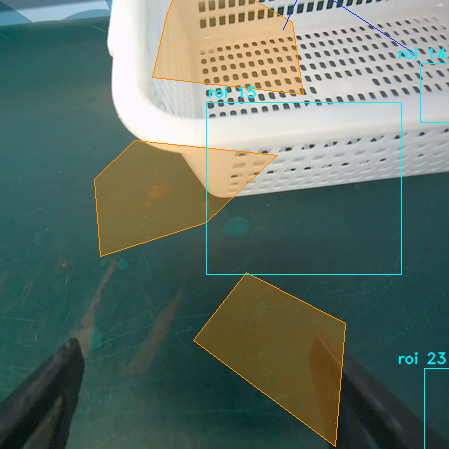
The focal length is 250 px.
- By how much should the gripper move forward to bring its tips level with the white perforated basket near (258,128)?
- Roughly 3.0 centimeters.
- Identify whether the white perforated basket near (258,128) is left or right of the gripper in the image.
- Right.
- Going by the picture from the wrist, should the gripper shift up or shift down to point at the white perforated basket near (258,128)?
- Up.
